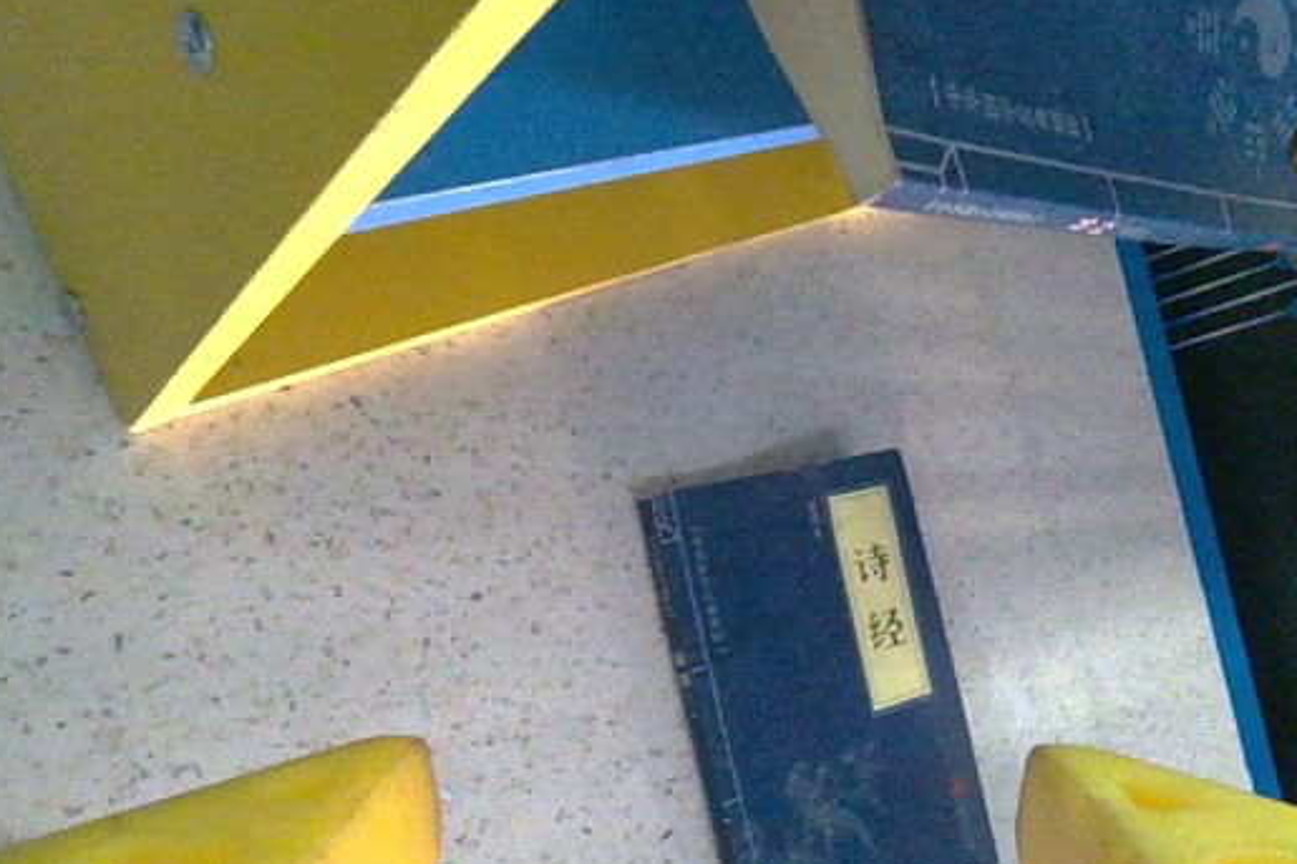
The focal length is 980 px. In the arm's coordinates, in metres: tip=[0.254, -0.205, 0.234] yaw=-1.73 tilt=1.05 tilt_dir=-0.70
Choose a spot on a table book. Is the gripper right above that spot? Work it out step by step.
Table book: pixel (819, 741)
Going straight down, the gripper lands at: (150, 797)
Gap right in the image ~ 0.232 m
Gap up in the image ~ 0.025 m
Image right, in the arm's axes = (cos(yaw), sin(yaw)) = (cos(-1.73), sin(-1.73)) = (-0.159, -0.987)
Image up, in the arm's axes = (-sin(yaw), cos(yaw)) = (0.987, -0.159)
Move = gap right * image right + gap up * image up = 0.232 * (-0.159, -0.987) + 0.025 * (0.987, -0.159) = (-0.012, -0.233) m
Goal = tip + move = (0.254, -0.205) + (-0.012, -0.233) = (0.242, -0.438) m
Length of the move = sqrt((-0.012)**2 + (-0.233)**2) = 0.233 m
Lined up (within 0.02 m)? 0.233 >= 0.02, so no
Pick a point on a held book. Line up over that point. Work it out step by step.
Held book: pixel (1116, 8)
Going straight down, the gripper lands at: (150, 797)
Gap right in the image ~ 0.089 m
Gap up in the image ~ 0.144 m
Image right, in the arm's axes = (cos(yaw), sin(yaw)) = (cos(-1.73), sin(-1.73)) = (-0.159, -0.987)
Image up, in the arm's axes = (-sin(yaw), cos(yaw)) = (0.987, -0.159)
Move = gap right * image right + gap up * image up = 0.089 * (-0.159, -0.987) + 0.144 * (0.987, -0.159) = (0.128, -0.111) m
Goal = tip + move = (0.254, -0.205) + (0.128, -0.111) = (0.382, -0.316) m
Length of the move = sqrt(0.128**2 + (-0.111)**2) = 0.169 m
Lined up before the move (within 0.02 m)? 0.169 >= 0.02, so no
